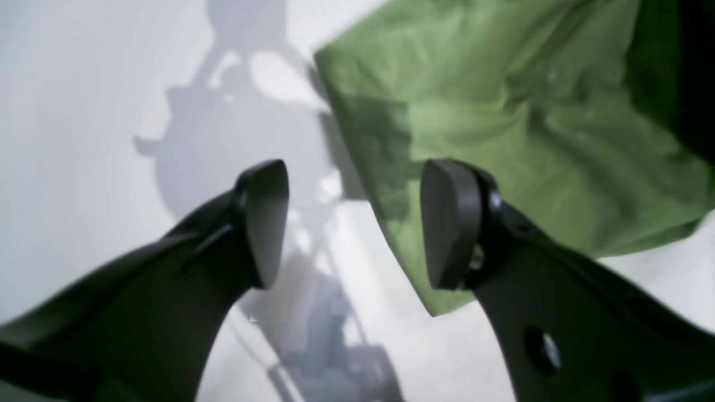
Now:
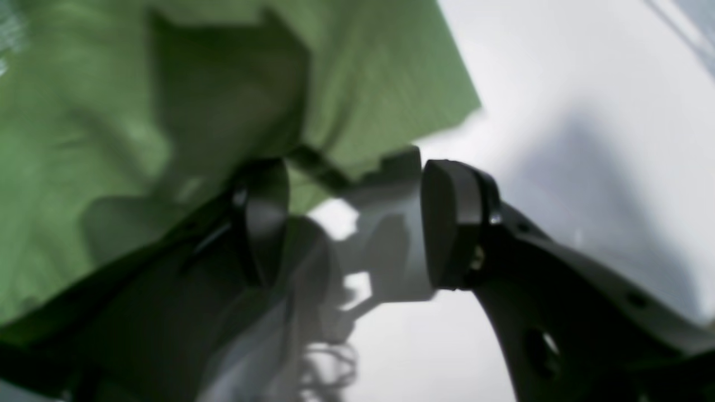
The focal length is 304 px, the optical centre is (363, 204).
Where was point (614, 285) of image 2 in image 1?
on the gripper
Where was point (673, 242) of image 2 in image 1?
out of view
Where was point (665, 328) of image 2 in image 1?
on the gripper
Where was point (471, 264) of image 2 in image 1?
on the gripper
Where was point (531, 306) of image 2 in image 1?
on the gripper
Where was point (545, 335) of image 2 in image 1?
on the gripper
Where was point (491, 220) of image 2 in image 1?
on the gripper
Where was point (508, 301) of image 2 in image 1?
on the gripper
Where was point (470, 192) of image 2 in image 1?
on the gripper
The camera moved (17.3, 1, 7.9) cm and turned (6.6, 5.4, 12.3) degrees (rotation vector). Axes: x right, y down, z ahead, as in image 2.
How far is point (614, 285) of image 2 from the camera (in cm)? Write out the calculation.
Match in image 1: it moves with the camera, so can't triangulate
Depth: about 5.5 cm
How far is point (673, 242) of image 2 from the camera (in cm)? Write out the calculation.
Match in image 1: out of view, so can't triangulate
Depth: about 14.8 cm
